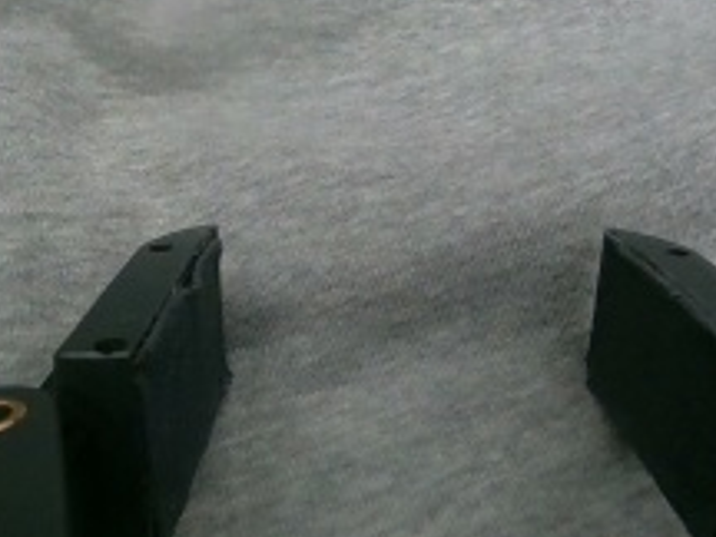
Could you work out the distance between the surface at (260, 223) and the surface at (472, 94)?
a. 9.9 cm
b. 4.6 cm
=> b
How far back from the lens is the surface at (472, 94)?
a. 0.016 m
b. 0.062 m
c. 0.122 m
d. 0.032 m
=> c
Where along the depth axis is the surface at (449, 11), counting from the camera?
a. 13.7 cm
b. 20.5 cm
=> a
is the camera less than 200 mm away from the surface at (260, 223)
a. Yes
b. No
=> a
